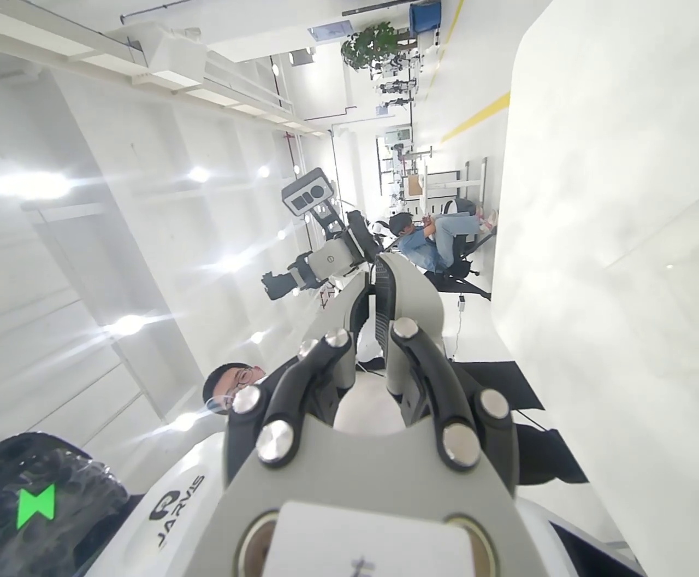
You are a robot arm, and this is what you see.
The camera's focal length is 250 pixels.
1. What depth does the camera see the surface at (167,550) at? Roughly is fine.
29 centimeters
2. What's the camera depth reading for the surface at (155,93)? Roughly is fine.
446 centimeters
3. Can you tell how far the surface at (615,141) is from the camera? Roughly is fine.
25 centimeters
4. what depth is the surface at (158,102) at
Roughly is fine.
450 centimeters
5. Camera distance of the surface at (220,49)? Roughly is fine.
445 centimeters
